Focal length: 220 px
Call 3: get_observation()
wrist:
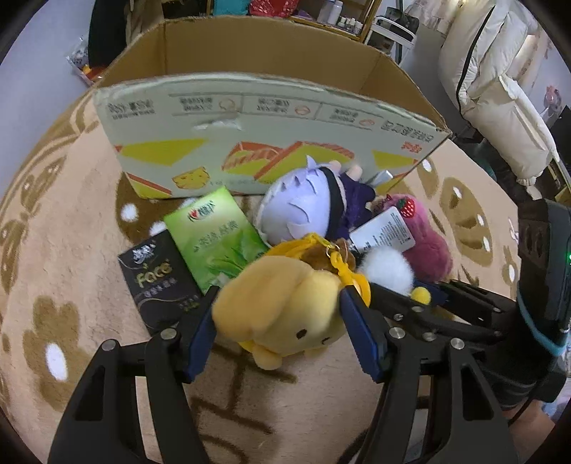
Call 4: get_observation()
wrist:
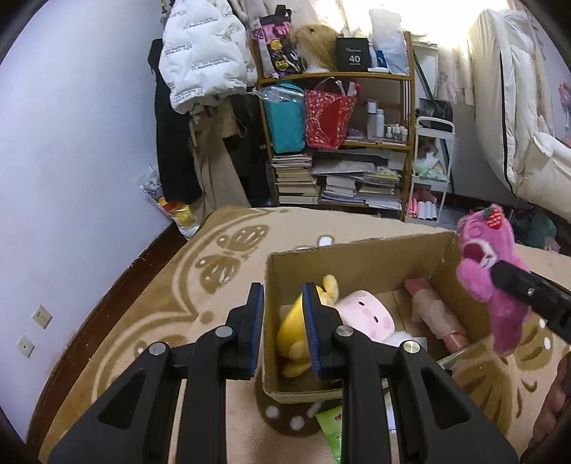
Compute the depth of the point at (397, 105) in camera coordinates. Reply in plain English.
Its depth is about 890 millimetres.

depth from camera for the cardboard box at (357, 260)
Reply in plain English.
Roughly 244 millimetres.

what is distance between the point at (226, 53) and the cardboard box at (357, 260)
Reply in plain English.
Just about 792 millimetres.

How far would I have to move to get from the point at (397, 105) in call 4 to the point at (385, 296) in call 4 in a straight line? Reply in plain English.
Best guess: 1064 millimetres.

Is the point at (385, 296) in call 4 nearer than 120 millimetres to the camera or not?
No

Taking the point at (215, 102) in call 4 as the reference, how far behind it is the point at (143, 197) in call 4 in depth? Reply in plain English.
The gap is 165 millimetres.

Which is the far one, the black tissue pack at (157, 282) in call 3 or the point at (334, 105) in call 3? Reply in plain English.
That's the black tissue pack at (157, 282) in call 3.

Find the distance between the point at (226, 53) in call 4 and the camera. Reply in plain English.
The depth is 565 millimetres.

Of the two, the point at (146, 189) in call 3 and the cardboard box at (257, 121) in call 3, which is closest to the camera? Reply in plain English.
I'd say the cardboard box at (257, 121) in call 3.

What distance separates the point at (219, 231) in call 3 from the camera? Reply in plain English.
Estimated at 141 millimetres.

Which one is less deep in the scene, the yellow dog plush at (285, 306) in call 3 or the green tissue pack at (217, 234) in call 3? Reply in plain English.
The yellow dog plush is the nearer one.

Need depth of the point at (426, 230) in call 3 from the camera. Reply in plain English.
176 millimetres or so.

